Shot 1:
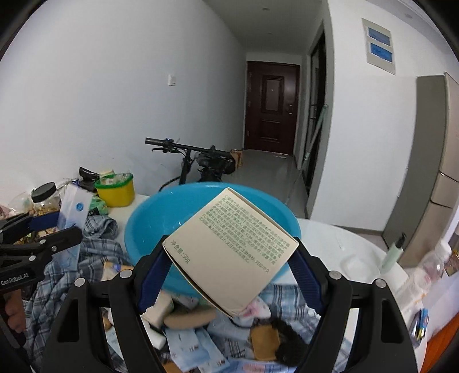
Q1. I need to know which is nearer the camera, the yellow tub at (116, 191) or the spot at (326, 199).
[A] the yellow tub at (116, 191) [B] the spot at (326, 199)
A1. [A] the yellow tub at (116, 191)

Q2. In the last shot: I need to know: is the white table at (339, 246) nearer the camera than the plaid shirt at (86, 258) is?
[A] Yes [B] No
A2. [B] No

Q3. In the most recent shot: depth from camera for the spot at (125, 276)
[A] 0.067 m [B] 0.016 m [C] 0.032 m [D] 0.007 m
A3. [A] 0.067 m

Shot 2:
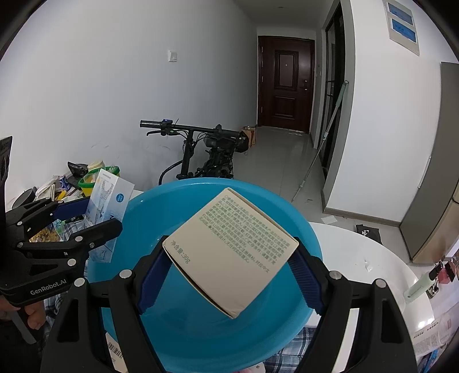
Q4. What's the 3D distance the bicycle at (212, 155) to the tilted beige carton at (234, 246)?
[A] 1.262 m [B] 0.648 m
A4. [A] 1.262 m

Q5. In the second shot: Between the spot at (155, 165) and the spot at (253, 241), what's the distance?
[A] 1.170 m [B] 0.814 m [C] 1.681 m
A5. [A] 1.170 m

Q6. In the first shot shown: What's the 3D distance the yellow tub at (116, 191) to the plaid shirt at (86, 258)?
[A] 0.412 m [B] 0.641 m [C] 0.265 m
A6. [C] 0.265 m

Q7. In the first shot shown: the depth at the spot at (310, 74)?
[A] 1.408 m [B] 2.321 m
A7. [B] 2.321 m

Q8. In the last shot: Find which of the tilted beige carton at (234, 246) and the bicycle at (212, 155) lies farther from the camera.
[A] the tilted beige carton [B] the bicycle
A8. [B] the bicycle

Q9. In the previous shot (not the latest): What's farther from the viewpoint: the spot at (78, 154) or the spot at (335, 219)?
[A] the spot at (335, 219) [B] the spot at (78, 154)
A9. [A] the spot at (335, 219)

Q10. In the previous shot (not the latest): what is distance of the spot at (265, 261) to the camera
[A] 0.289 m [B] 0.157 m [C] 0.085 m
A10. [C] 0.085 m

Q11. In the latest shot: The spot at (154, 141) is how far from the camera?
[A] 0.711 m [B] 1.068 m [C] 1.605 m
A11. [B] 1.068 m

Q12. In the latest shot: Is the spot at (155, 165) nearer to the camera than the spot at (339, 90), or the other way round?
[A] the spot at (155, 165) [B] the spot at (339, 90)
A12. [A] the spot at (155, 165)

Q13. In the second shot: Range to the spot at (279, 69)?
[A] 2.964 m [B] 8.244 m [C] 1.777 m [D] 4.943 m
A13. [A] 2.964 m

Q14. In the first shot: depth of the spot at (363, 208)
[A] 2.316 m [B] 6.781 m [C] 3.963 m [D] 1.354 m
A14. [D] 1.354 m

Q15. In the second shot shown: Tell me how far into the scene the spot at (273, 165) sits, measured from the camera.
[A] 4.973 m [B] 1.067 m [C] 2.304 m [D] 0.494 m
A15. [C] 2.304 m

